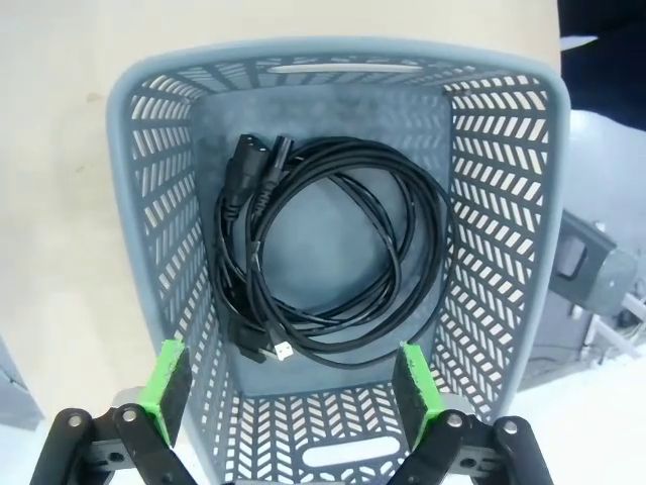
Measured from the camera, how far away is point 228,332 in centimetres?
29.6

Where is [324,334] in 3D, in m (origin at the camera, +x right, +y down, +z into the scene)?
(0.001, 0.075, 0.325)

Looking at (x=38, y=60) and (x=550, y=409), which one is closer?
(x=38, y=60)

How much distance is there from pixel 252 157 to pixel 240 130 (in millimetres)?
43

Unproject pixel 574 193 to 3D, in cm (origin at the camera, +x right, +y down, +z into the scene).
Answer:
(108.8, -25.1, 130.9)

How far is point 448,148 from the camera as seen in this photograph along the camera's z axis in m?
0.28

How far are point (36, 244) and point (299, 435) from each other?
294 mm

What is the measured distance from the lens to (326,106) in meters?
0.25

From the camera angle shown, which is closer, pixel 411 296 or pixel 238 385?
pixel 411 296

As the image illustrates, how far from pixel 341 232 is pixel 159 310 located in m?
0.16

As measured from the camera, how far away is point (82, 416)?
0.252 feet

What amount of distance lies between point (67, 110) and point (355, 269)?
0.898 ft

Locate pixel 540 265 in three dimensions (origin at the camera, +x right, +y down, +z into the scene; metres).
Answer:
(0.129, 0.008, 0.191)

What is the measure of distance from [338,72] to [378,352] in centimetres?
25.2

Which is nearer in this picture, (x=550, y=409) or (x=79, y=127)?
(x=79, y=127)

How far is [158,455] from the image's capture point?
71 millimetres

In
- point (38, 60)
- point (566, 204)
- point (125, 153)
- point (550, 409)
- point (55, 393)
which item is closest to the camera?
point (125, 153)

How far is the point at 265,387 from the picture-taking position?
1.109 feet

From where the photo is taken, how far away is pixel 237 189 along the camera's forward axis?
0.770 feet

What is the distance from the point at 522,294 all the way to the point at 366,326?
152 mm

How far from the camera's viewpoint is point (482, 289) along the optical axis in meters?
0.26

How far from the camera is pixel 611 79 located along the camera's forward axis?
17.80 inches

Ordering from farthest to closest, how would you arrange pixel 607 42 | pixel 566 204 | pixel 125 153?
pixel 566 204, pixel 607 42, pixel 125 153
